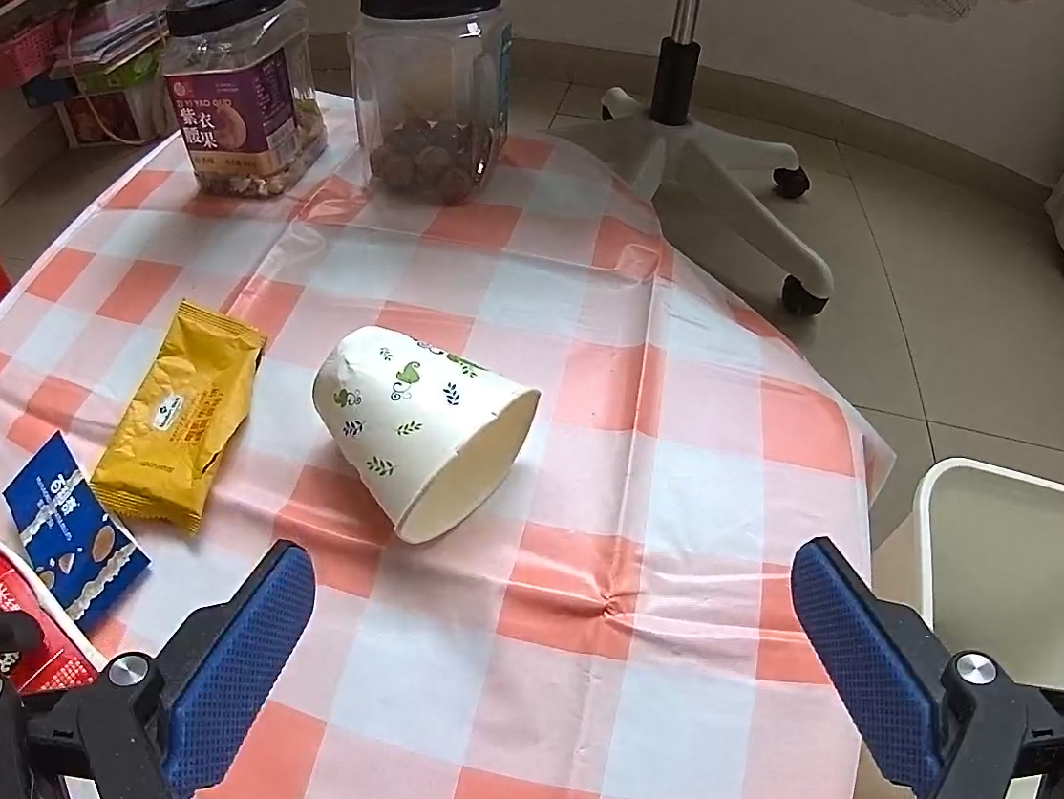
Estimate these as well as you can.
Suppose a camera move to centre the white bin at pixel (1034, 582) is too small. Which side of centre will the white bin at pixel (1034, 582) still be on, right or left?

Right.

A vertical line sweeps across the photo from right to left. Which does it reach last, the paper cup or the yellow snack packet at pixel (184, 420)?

The yellow snack packet.

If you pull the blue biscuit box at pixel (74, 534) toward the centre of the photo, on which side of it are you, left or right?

Right.

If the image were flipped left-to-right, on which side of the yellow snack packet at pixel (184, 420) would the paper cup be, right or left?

Left.

